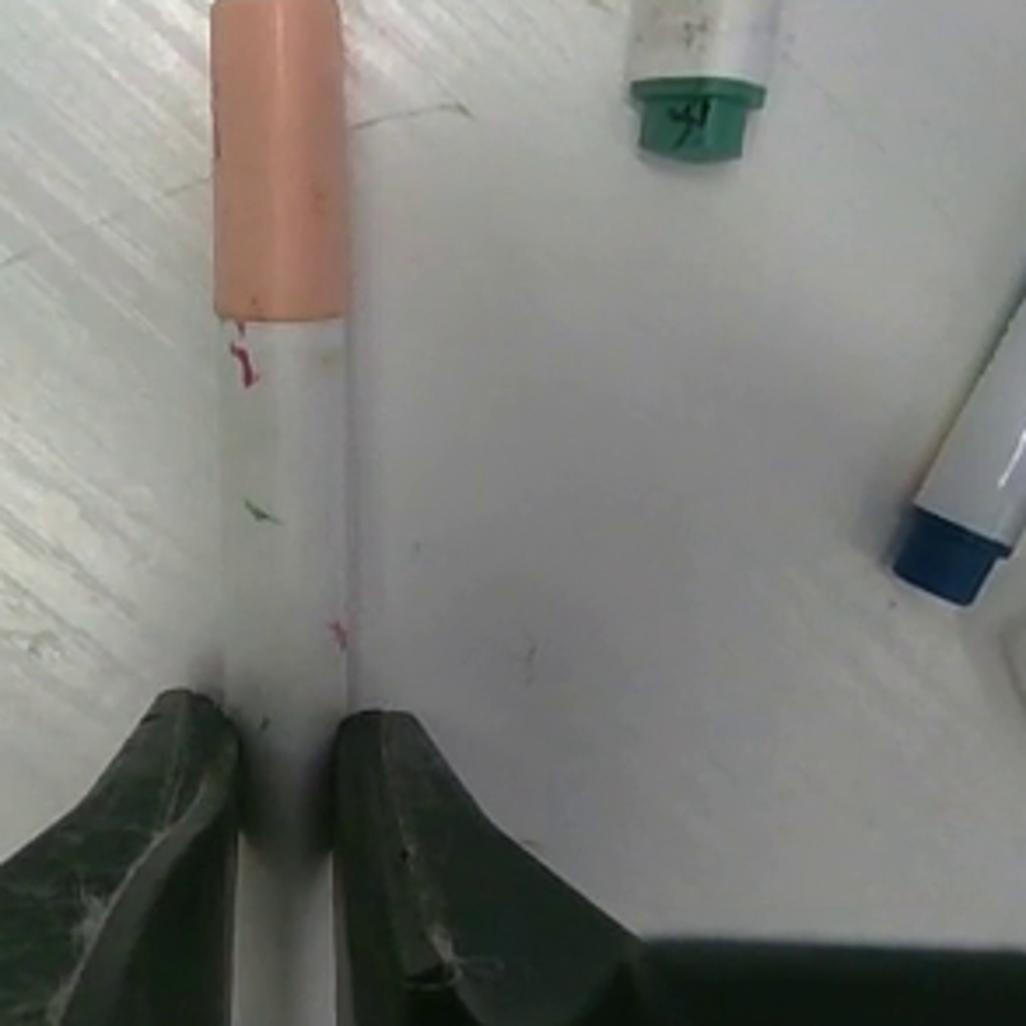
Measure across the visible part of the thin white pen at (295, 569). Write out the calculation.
Actual size ~ 1.3 cm
Opposite edges: (224, 571), (350, 569)
Size in pixels = sqrt((350 - 224)**2 + (571 - 569)**2) = 126 px
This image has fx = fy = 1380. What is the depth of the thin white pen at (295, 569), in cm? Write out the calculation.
Distance = focal length * actual size / size in pixels = 1380 * 1.3 / 126 = 14.2 cm
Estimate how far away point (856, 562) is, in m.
0.15
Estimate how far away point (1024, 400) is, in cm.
13.5
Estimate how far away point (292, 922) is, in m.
0.14
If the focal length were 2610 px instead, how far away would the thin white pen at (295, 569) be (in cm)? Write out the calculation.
Distance = focal length * actual size / size in pixels = 2610 * 1.3 / 126 = 26.9 cm
